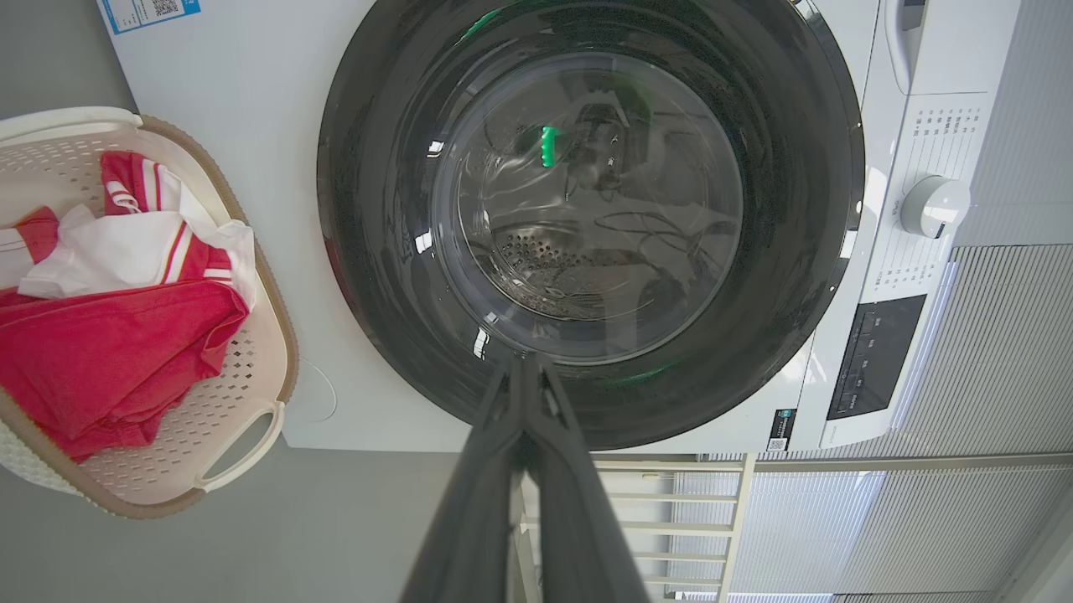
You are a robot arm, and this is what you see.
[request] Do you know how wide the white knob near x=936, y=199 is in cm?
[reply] 4.7 centimeters
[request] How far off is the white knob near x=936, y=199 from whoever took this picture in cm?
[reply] 30.9 centimeters
